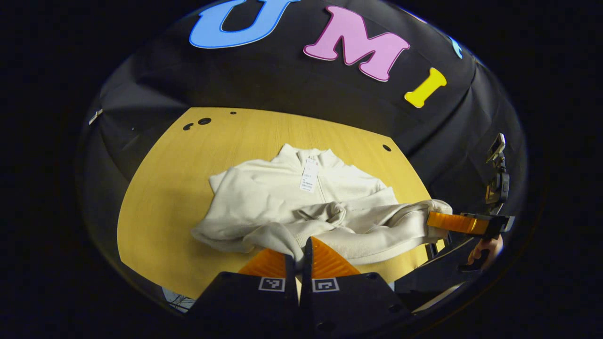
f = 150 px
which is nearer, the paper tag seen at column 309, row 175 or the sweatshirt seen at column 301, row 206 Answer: the sweatshirt
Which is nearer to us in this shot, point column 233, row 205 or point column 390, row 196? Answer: point column 233, row 205
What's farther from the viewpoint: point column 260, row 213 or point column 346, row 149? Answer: point column 346, row 149
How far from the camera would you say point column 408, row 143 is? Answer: 729 mm
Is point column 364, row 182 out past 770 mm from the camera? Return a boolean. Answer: false
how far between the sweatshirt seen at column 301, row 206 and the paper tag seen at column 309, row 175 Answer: 130 mm
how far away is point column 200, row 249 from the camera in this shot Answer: 234 mm
